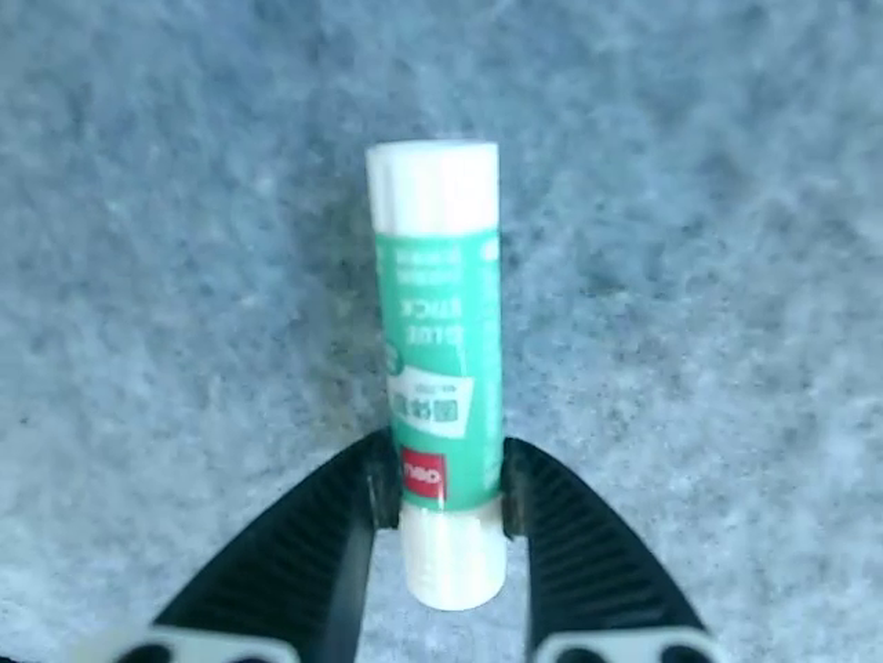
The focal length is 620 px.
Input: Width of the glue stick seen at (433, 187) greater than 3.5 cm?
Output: No
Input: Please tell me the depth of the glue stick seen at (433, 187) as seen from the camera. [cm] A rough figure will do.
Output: 9
